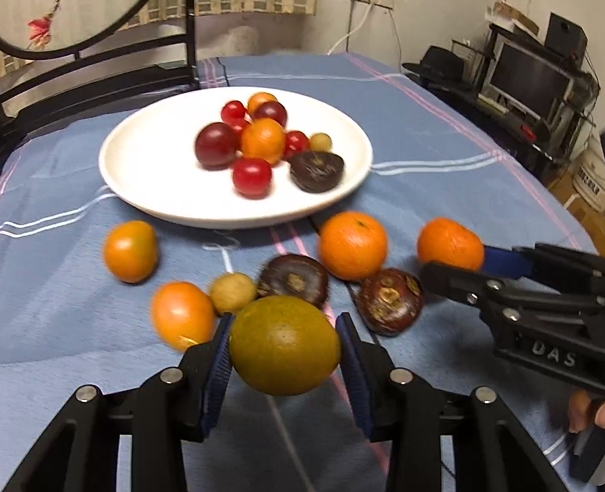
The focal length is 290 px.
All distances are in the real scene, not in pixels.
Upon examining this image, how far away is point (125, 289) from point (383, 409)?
0.17 meters

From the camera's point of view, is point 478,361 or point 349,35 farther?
point 349,35

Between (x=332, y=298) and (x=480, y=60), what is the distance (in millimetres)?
1617

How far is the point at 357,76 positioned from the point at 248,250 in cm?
49.1

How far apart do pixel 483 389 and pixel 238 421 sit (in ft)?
0.37

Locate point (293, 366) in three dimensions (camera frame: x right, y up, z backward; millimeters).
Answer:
(-3, -38, -87)

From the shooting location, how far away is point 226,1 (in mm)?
696

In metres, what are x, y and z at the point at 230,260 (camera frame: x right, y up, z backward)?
(-0.048, -0.009, -0.192)

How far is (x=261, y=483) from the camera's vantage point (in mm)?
104

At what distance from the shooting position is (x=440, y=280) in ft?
0.48

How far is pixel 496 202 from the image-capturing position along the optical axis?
0.916ft

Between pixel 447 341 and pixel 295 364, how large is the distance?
12.8 cm

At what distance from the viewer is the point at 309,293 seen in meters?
0.16

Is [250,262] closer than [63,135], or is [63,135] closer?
[250,262]

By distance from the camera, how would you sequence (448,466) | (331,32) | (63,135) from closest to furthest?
(448,466) < (63,135) < (331,32)

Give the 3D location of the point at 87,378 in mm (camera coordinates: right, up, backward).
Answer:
(-122, -76, -120)

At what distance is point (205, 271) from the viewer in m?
0.18

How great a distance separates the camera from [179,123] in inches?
11.55

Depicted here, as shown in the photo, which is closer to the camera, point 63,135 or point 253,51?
point 63,135

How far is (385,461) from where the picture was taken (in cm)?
11.5

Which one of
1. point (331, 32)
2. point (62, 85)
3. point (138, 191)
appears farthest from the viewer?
point (331, 32)

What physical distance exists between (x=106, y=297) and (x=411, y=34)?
148.7 centimetres

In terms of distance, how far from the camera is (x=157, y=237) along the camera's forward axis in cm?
19.4
